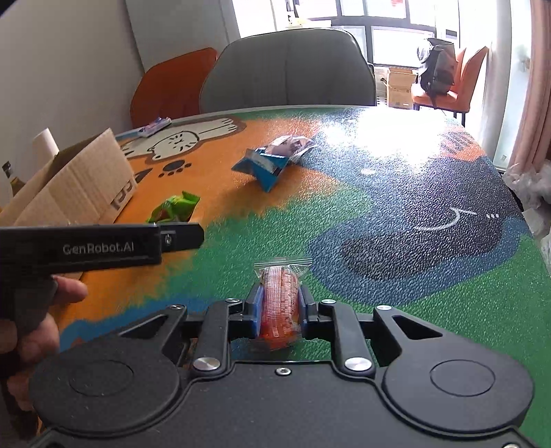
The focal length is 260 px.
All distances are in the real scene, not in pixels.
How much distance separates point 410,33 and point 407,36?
0.186 ft

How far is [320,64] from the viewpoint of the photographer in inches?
22.07

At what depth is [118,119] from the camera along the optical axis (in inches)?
36.73

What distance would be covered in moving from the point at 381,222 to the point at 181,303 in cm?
18.0

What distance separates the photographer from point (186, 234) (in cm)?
16.0

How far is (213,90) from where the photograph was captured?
63.7 centimetres

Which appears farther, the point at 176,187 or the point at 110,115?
the point at 110,115

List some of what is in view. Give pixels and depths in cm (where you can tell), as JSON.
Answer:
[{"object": "cardboard box", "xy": [78, 186], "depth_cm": 21.6}, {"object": "clear wrapper", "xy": [280, 297]}, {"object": "silvery packet", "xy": [293, 145], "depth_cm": 28.7}, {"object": "blue packet", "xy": [265, 165], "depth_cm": 26.9}, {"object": "counter", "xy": [379, 214], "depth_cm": 22.1}]

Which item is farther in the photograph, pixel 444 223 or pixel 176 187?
pixel 176 187

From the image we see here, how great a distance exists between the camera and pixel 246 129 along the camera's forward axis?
1.359ft

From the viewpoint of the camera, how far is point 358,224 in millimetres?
216

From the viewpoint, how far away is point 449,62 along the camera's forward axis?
3.751 feet

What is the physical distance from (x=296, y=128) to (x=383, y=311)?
0.35 meters

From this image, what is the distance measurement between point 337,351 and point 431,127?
405 millimetres

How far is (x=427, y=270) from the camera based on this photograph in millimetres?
169

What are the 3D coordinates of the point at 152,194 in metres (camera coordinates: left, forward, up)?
(0.166, 0.318, 0.040)

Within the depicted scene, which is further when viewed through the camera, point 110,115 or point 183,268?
point 110,115

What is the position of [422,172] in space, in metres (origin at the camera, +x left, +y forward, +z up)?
(-0.167, 0.256, 0.059)
